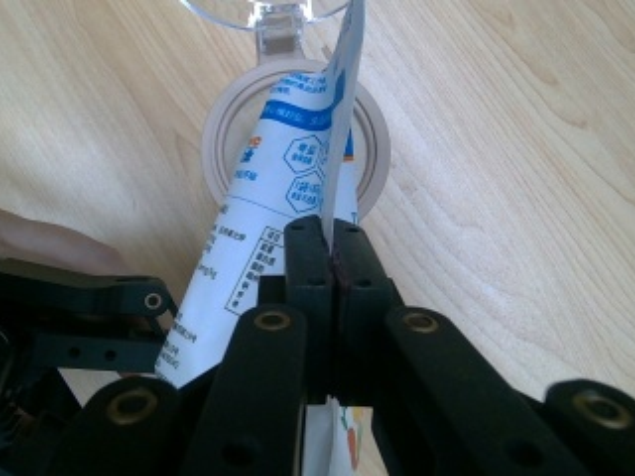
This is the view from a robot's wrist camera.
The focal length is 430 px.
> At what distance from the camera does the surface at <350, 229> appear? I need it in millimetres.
110mm
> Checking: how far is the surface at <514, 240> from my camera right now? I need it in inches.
11.1in
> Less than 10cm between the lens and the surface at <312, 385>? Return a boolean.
True
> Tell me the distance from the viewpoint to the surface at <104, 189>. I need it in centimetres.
26.0cm
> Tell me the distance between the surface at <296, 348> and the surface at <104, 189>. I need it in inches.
9.4in
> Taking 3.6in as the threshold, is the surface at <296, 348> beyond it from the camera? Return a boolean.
False
